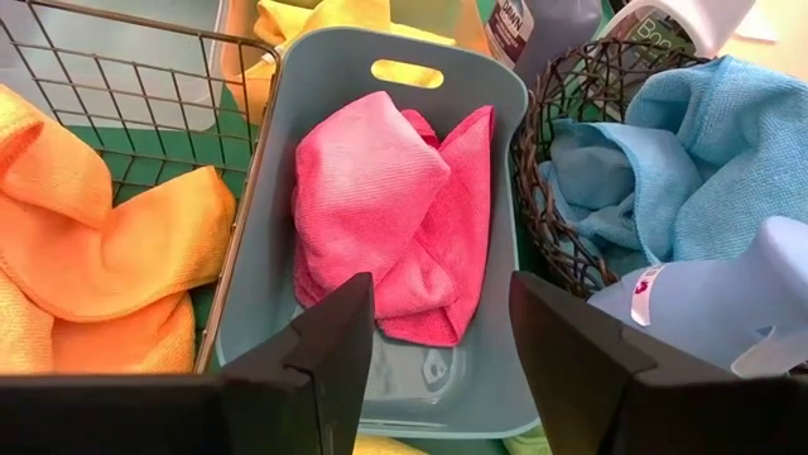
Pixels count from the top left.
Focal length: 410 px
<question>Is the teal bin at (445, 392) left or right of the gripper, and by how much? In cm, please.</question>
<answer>right 2.2 cm</answer>
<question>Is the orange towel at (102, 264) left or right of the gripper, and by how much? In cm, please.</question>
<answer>left 21.8 cm</answer>
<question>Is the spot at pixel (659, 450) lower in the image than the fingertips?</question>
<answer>yes</answer>
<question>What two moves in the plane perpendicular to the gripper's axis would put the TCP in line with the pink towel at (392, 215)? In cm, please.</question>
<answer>left 1.8 cm, then down 3.1 cm</answer>
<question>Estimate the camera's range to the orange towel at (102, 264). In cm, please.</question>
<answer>28.2 cm</answer>
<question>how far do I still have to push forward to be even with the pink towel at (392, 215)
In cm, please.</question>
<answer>16.3 cm</answer>
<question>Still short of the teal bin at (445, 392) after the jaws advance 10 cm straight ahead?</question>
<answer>yes</answer>
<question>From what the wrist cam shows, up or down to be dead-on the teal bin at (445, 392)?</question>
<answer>down</answer>
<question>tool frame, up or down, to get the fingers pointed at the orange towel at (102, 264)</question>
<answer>down</answer>
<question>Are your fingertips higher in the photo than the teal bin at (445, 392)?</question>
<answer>yes</answer>
